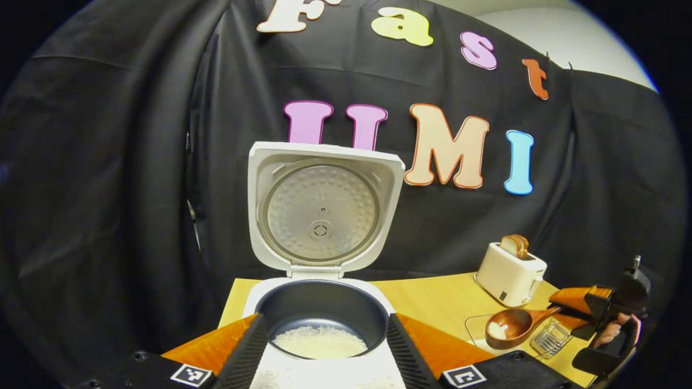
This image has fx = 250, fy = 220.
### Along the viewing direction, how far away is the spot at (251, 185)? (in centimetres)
Approximately 30 centimetres.

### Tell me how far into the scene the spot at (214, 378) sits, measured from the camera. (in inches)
2 inches or so.

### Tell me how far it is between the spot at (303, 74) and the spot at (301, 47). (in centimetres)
Roughly 11 centimetres in a straight line.

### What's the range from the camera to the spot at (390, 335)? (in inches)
Roughly 5 inches.

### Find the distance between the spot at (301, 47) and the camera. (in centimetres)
Somewhere near 59 centimetres.

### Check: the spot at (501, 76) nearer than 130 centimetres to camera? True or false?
True

